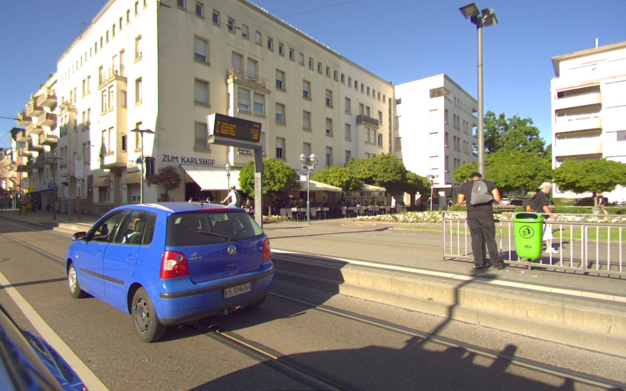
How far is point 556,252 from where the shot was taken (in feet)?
16.9

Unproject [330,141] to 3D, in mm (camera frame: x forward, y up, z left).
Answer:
(37999, 5973, -2601)

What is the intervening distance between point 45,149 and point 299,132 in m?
42.9

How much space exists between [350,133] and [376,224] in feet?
82.4

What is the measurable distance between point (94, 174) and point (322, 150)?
23.2 metres

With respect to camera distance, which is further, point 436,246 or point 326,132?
point 326,132

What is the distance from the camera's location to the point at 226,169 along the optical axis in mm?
26852

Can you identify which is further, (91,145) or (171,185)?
(91,145)

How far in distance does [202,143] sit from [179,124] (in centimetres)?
233

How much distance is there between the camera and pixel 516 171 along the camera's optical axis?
28.4 metres

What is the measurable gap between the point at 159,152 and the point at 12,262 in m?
15.8

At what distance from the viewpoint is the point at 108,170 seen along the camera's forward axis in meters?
28.5

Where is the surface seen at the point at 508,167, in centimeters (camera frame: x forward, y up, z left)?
(2959, 238, -1819)

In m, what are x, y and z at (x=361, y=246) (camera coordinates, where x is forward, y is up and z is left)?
(8.50, -1.32, -1.40)

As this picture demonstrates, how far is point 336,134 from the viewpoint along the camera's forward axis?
38943 mm

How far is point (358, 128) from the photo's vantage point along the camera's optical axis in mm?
42184

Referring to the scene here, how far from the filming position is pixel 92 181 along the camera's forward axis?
109 ft

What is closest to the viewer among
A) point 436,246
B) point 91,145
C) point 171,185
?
point 436,246

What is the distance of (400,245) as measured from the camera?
29.4 feet

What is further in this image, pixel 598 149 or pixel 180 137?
pixel 598 149

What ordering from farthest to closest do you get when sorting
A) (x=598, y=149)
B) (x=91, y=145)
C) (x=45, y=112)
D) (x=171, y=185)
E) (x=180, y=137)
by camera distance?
(x=45, y=112) > (x=598, y=149) > (x=91, y=145) > (x=180, y=137) > (x=171, y=185)

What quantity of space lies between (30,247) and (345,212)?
19.6m

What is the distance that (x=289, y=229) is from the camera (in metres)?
3.74
